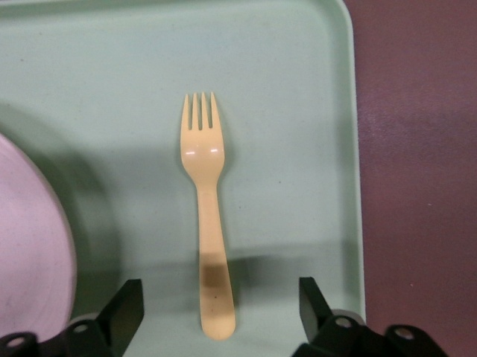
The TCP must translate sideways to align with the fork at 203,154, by 0.4 in to the left.
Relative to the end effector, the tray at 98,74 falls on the left.
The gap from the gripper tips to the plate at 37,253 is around 4.6 in.
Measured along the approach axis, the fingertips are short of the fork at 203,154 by 0.5 in.
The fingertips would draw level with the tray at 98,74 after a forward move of 0.7 in.
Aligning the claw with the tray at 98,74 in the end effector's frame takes 2.8 in to the left and 4.7 in up.
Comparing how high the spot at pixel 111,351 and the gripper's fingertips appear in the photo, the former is lower.
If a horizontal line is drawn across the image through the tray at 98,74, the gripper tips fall below it.
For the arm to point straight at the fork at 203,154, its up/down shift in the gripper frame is 2.9 in up.
